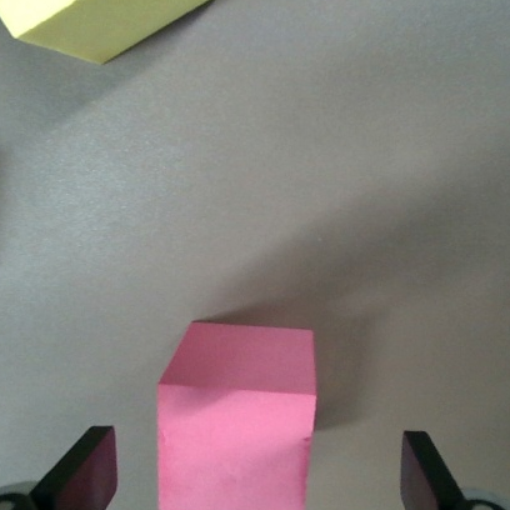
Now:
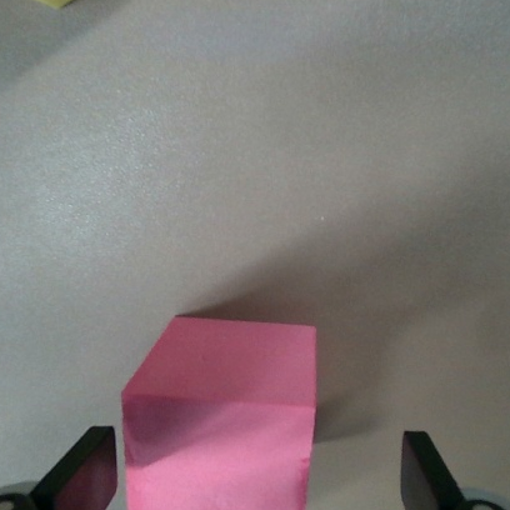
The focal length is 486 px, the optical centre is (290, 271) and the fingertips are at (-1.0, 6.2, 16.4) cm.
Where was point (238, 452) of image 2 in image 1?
[251, 433]
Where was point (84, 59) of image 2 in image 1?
[120, 105]
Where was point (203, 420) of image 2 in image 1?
[221, 408]
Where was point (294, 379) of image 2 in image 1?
[297, 373]
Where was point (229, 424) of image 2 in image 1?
[243, 411]
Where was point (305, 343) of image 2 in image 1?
[305, 343]
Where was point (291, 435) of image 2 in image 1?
[296, 419]
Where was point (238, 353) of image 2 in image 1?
[248, 352]
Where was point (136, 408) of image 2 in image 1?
[169, 397]
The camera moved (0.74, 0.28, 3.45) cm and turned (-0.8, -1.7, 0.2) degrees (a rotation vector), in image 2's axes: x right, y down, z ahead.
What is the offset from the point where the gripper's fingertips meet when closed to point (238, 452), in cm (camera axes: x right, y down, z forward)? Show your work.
In image 1: (251, 433)
Lens distortion: small
With the camera's turn undone = (251, 433) rotated by (0.8, 1.7, -0.2) degrees = (266, 425)
Shift in x = 266 - 238 = 28 px
Pixels from centre = 266 - 290 = -24 px
Depth = (focal length · move right - pixels from centre · move ahead) / shift = (486 · 0.74 - (-24) · 3.45) / 28 = (359.64 - (-82.8)) / 28 = 442.44 / 28 = 15.8 cm
Right of the camera = (x - centre x) · depth / focal length = (238 - 290) · 15.8 / 486 = -1.7 cm
Down from the camera = (y - centre y) · depth / focal length = (452 - 271) · 15.8 / 486 = 5.9 cm
From the fingertips = (right, down, depth) - fingertips = (-1.7, 5.9, 15.8) - (-1.0, 6.2, 16.4) = (-0.7, -0.3, -0.6) cm
Would the fingertips close on that exact spot? yes
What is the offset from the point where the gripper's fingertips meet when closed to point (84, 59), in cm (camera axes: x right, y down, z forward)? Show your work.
In image 1: (120, 105)
Lens distortion: small
With the camera's turn undone = (120, 105) rotated by (0.8, 1.7, -0.2) degrees = (135, 100)
Shift in x = 135 - 84 = 51 px
Pixels from centre = 135 - 290 = -155 px
Depth = (focal length · move right - pixels from centre · move ahead) / shift = (486 · 0.74 - (-155) · 3.45) / 51 = (359.64 - (-534.75)) / 51 = 894.39 / 51 = 17.5 cm
Right of the camera = (x - centre x) · depth / focal length = (84 - 290) · 17.5 / 486 = -7.4 cm
Down from the camera = (y - centre y) · depth / focal length = (59 - 271) · 17.5 / 486 = -7.6 cm
From the fingertips = (right, down, depth) - fingertips = (-7.4, -7.6, 17.5) - (-1.0, 6.2, 16.4) = (-6.4, -13.8, 1.1) cm
Would the fingertips close on that exact spot? no
